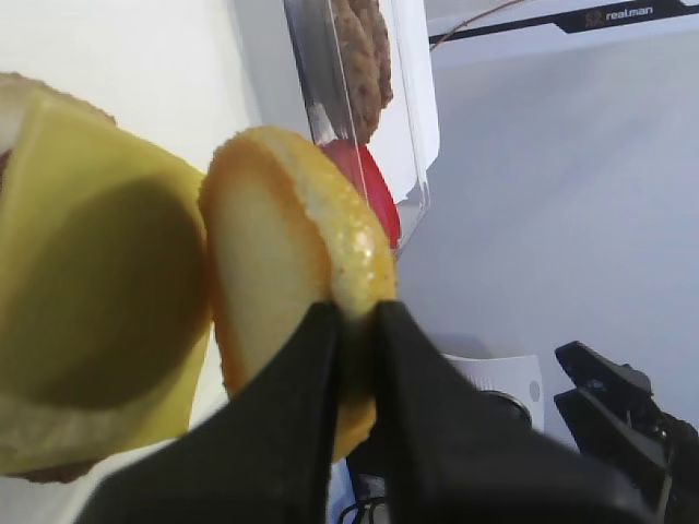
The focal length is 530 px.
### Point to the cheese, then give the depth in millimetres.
(x=87, y=284), 140 millimetres

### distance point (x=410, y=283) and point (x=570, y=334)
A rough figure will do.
Around 564 millimetres.

